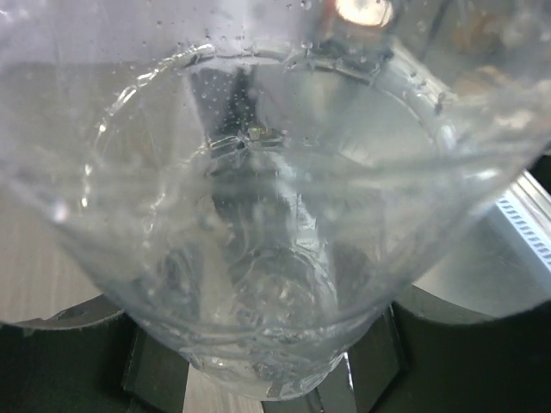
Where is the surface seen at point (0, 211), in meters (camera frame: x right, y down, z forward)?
(-0.355, 0.004, 0.430)

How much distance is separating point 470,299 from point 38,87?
666 mm

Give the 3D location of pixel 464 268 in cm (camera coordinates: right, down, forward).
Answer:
(27.3, 8.7, 48.7)

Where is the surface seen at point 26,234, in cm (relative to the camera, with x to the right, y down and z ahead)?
(-31.1, 3.2, 41.6)

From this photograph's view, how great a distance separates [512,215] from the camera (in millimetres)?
564

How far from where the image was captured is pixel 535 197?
0.60m

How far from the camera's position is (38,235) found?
419mm

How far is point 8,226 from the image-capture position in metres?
0.42

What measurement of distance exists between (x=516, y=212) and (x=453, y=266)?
0.634 ft

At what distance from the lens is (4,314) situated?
1.174ft

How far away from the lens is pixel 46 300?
14.69 inches

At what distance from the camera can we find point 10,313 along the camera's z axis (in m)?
0.36

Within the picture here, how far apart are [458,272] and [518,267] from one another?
106 mm

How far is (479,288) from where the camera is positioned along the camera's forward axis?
0.47m

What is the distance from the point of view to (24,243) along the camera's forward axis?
0.41 m
